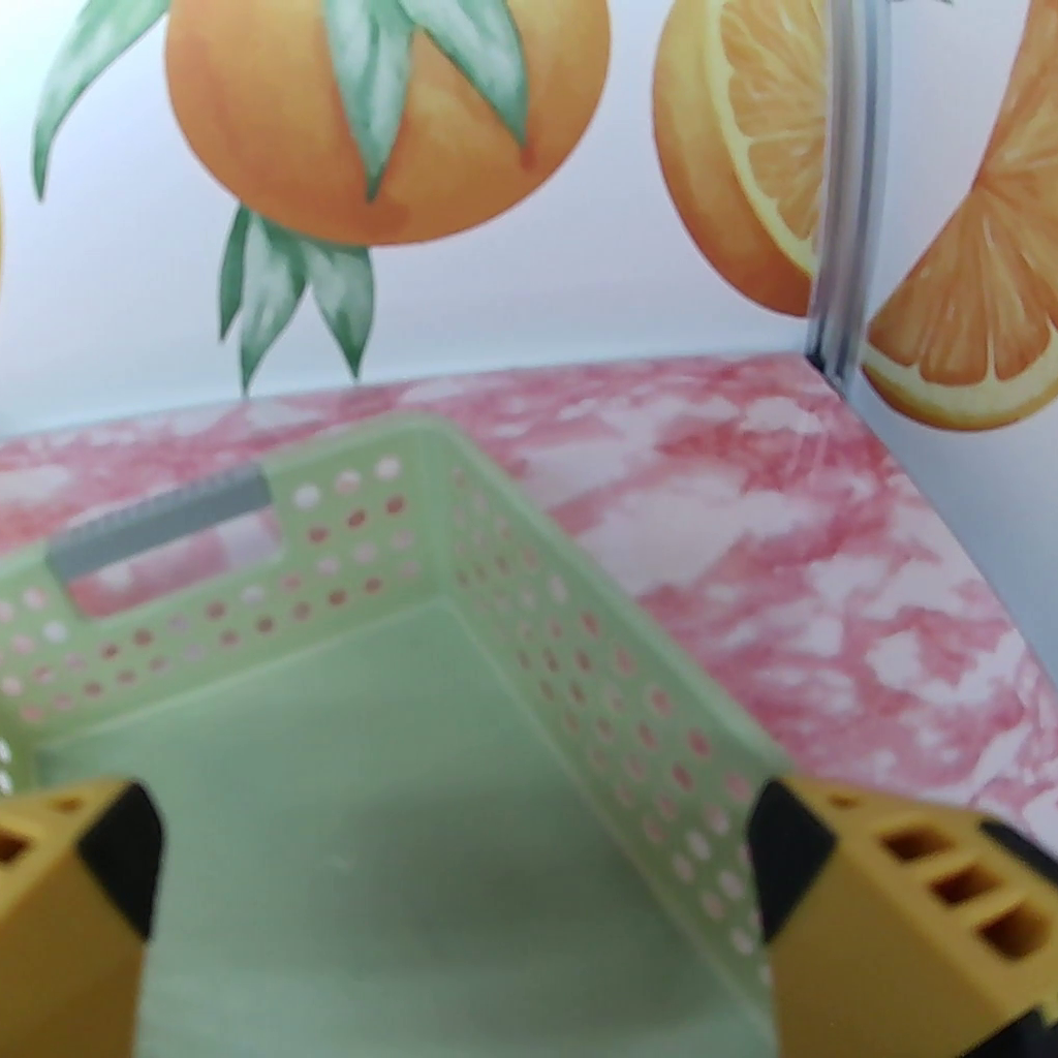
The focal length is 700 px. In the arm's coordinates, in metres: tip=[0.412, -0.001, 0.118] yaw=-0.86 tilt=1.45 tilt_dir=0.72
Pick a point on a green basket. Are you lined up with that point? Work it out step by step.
Green basket: at (453, 799)
Spot straight below the gripper: (493, 1000)
Gap right in the picture ≈ -0.011 m
Gap up in the picture ≈ 0.070 m
Picture right, in the arm's axes = (cos(yaw), sin(yaw)) = (cos(-0.86), sin(-0.86)) = (0.652, -0.758)
Picture up, in the arm's axes = (-sin(yaw), cos(yaw)) = (0.758, 0.652)
Move = gap right × picture right + gap up × picture up = -0.011 × (0.652, -0.758) + 0.070 × (0.758, 0.652) = (0.046, 0.054) m
Goal = tip + move = (0.412, -0.001) + (0.046, 0.054) = (0.458, 0.053) m
Distance to move = √(0.046² + 0.054²) = 0.071 m
Lined up (within 0.02 m)? 0.071 ≥ 0.02, so no
